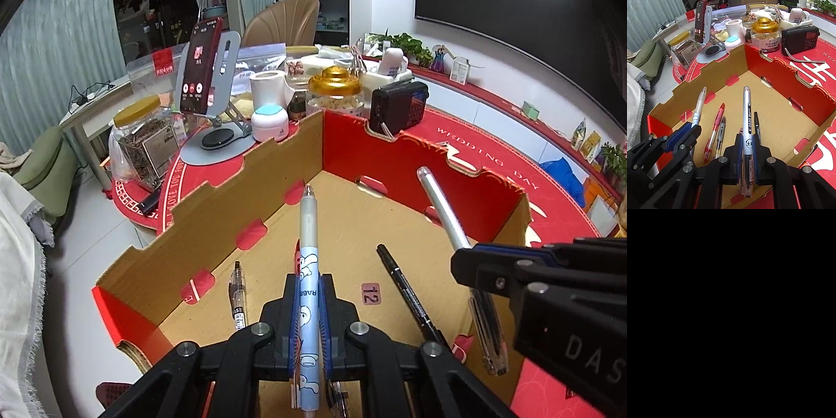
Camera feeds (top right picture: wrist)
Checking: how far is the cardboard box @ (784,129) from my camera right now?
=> 20.7cm
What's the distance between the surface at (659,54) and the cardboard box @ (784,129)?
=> 196.2cm
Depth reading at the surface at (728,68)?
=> 27.8cm
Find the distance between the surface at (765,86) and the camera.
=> 27.4cm
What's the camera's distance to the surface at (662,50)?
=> 161.2cm
